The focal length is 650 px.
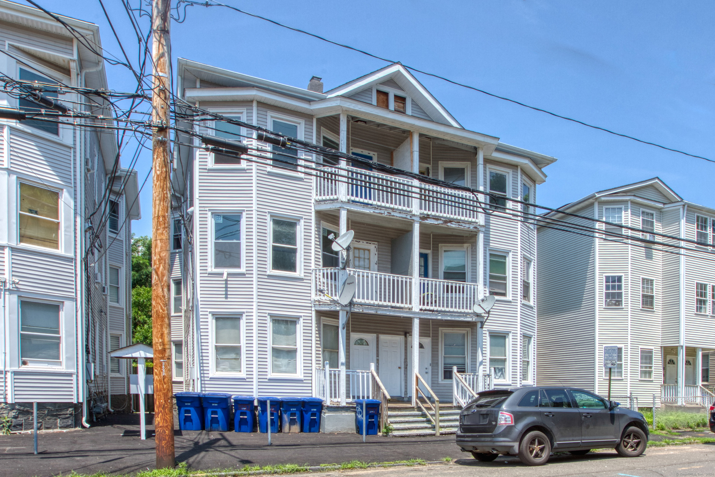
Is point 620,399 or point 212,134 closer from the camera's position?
point 212,134

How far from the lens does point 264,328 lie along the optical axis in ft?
58.5

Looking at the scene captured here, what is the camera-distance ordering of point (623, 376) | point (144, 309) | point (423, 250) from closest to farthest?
point (423, 250) → point (623, 376) → point (144, 309)

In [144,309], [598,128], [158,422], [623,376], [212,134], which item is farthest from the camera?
[144,309]

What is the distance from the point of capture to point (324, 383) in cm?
1752

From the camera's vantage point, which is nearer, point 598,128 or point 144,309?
point 598,128

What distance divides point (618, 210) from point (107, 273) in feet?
69.5

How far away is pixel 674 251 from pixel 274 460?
23.7 meters

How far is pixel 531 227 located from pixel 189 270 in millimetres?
12915

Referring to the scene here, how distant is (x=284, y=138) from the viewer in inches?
480

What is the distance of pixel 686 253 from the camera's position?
28656mm

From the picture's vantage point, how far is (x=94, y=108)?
18438 millimetres

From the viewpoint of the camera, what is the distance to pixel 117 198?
56.0ft

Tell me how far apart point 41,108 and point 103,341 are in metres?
15.0

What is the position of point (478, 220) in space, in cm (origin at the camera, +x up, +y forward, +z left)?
(56, 2086, -389)

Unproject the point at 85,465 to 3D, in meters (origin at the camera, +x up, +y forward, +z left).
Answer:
(-3.70, 10.59, 4.43)

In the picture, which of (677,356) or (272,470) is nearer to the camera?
(272,470)

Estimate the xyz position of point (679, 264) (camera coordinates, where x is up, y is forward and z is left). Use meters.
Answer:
(-1.15, 28.23, -14.03)

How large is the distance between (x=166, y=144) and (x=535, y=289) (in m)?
17.5

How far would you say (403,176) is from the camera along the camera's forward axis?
20453 mm

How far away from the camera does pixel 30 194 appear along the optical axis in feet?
50.0

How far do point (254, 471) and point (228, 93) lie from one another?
1109 centimetres

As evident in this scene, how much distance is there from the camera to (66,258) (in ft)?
51.9
